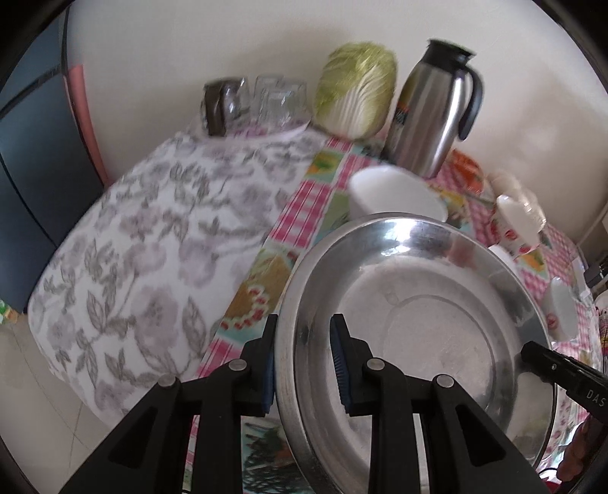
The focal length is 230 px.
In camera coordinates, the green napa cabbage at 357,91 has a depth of 31.1 centimeters.
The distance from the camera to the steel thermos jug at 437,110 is 27.8 centimeters.
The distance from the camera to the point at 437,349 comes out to 13.5 centimeters.
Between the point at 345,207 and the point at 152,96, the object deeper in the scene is the point at 152,96.
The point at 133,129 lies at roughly 67.0 centimeters from the camera.
